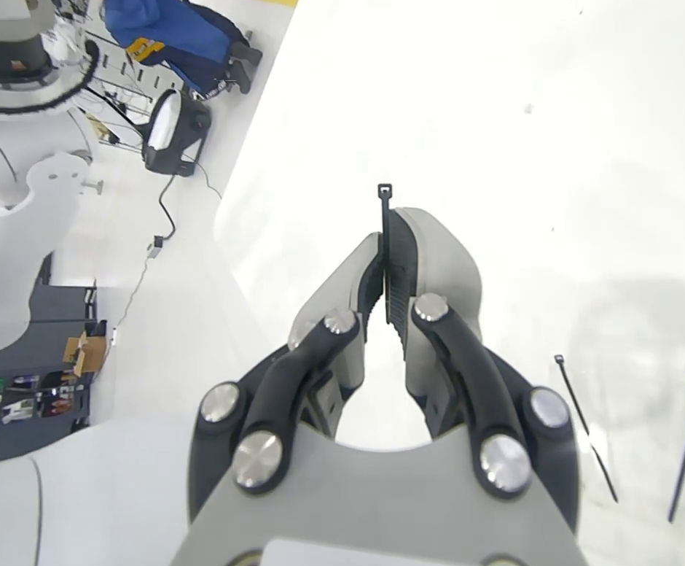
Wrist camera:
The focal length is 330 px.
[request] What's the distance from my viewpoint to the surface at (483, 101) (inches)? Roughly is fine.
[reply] about 10 in
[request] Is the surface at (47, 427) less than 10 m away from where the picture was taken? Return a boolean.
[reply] true
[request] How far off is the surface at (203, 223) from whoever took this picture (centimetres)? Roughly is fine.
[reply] about 266 cm
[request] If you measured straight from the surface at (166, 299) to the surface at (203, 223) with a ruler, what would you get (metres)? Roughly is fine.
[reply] about 0.84 m
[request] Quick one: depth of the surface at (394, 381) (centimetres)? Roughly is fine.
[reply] about 34 cm
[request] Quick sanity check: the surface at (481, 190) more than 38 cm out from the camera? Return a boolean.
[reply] false
